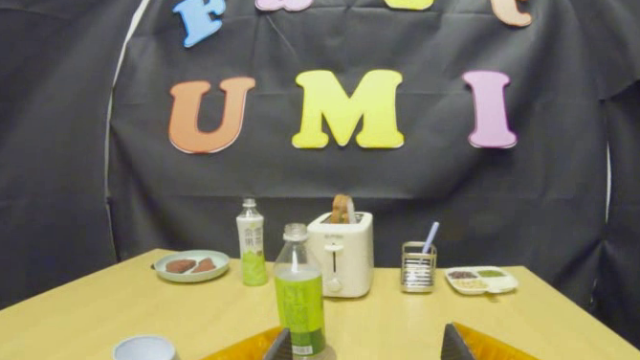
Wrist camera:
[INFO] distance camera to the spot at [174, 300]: 52.6 cm
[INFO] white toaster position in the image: [342, 253]
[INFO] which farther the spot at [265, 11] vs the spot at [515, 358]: The spot at [265, 11]
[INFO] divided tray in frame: Yes
